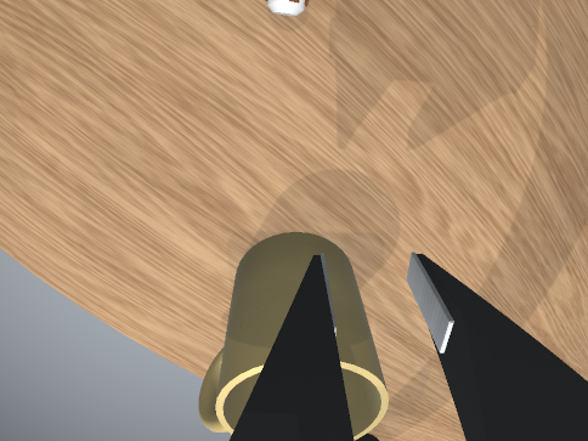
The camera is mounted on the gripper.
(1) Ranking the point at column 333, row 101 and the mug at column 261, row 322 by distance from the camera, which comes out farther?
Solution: the point at column 333, row 101
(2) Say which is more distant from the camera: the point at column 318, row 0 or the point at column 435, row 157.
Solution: the point at column 435, row 157
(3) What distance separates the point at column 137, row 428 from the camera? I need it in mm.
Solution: roughly 1681 millimeters
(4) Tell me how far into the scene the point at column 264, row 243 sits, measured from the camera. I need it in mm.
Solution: roughly 196 millimeters
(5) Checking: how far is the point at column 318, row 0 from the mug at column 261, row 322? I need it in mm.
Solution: roughly 142 millimeters
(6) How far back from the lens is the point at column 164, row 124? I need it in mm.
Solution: roughly 169 millimeters
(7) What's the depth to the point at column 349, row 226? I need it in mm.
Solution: roughly 198 millimeters
